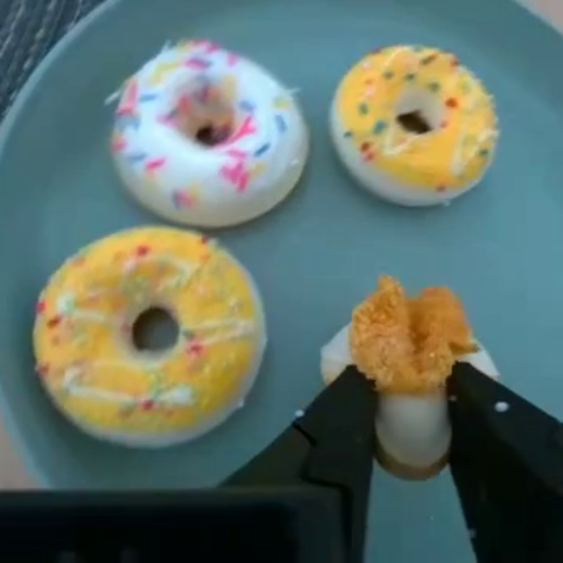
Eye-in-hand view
Query: To crop the orange-iced donut at pixel <410, 338> out of this picture while leaving the white sprinkled donut at pixel <210, 129> in, which edge, right or left, should the crop come from?
Result: right
Query: Suppose the camera faces due south. Is the orange-iced donut at pixel <410, 338> on the east or west side of the white sprinkled donut at pixel <210, 129>?
Result: west
Query: If you convert top-origin pixel y to y-up coordinates using y' = height - y, which has the larger y', the white sprinkled donut at pixel <210, 129> or the orange-iced donut at pixel <410, 338>?
Result: the white sprinkled donut
